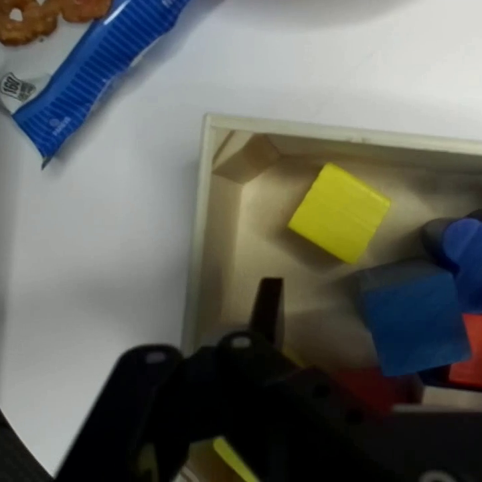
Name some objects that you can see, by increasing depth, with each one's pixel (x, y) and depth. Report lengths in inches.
- blue cube block: [412, 312], 6.2 in
- yellow block: [340, 213], 7.4 in

